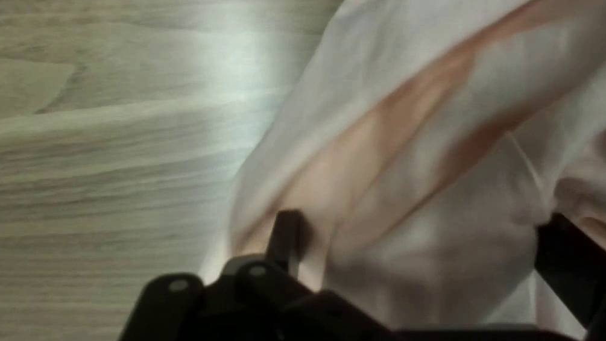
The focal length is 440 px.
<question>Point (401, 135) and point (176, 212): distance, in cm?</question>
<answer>10.0 centimetres</answer>
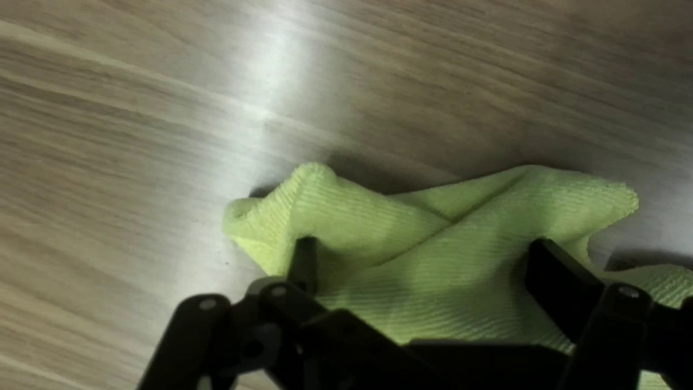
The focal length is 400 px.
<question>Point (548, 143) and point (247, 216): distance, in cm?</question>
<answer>13.7 centimetres</answer>
